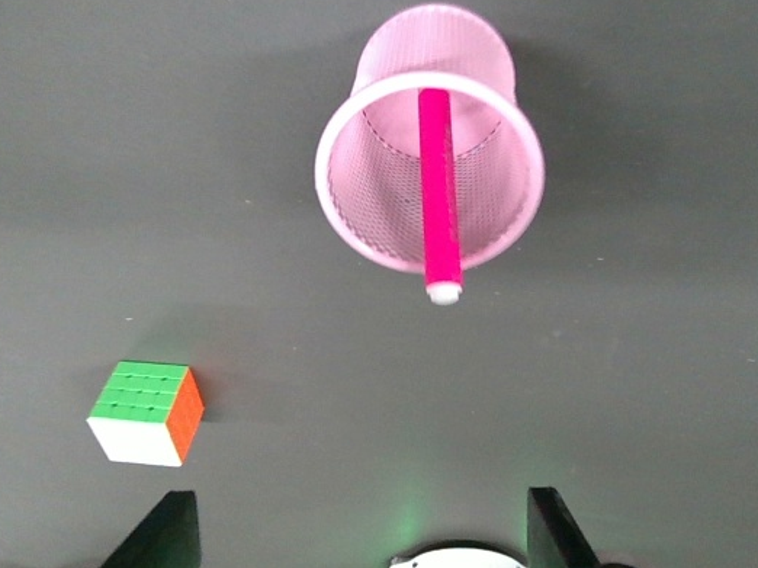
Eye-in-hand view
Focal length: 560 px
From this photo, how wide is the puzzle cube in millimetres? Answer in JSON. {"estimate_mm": 88}
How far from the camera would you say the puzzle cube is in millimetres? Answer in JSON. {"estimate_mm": 428}
